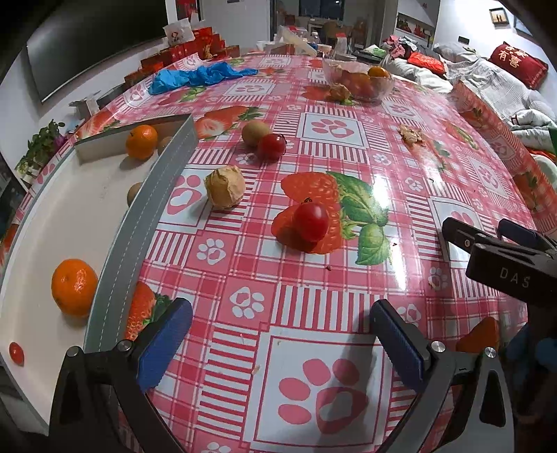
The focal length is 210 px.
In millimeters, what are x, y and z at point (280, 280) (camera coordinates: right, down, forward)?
(0, 24, 123)

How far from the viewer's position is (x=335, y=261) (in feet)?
0.424

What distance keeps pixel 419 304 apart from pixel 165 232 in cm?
18.1

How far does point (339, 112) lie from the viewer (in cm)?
24.0

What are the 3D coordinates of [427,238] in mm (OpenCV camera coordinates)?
(114, 0, 138)

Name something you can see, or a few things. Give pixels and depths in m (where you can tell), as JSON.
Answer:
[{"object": "husked fruit", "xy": [224, 187], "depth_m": 0.132}, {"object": "cherry tomato", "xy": [310, 221], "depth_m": 0.124}, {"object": "small tomato", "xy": [16, 353]}, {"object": "brown round fruit", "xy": [255, 133], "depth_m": 0.174}, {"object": "white tray", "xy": [69, 215]}]

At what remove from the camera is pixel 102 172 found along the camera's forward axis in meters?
0.178

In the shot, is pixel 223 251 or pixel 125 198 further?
pixel 125 198

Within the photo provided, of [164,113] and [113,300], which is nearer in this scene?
[113,300]

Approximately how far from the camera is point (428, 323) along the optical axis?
0.105m

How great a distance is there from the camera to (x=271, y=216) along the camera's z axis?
147mm

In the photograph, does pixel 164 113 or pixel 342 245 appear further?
pixel 164 113

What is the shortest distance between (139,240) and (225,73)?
0.385 m

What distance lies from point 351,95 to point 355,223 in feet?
0.841

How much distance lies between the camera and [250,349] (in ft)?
0.335

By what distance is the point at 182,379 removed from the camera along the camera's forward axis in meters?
0.090

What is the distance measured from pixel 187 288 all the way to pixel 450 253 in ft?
0.630

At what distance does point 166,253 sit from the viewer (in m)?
0.131
